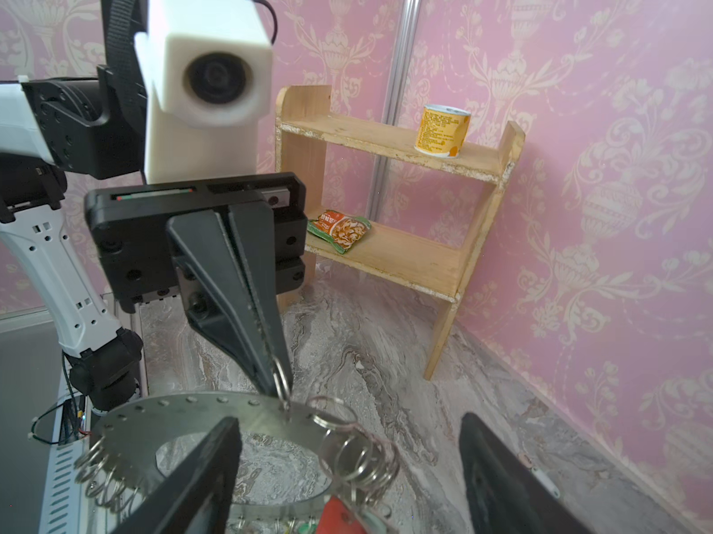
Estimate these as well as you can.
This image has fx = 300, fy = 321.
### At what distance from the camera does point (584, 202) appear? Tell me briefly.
Maybe 57.4 centimetres.

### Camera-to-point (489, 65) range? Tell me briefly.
Approximately 66.9 centimetres.

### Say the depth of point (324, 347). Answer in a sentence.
Point (324, 347) sits about 69.8 centimetres away.

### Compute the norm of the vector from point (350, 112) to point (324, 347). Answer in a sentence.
It comes to 61.0 centimetres.

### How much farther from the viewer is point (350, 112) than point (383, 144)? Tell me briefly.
Something like 36.0 centimetres.

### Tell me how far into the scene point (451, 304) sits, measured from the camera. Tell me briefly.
57.3 centimetres.

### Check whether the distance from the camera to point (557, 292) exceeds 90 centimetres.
no

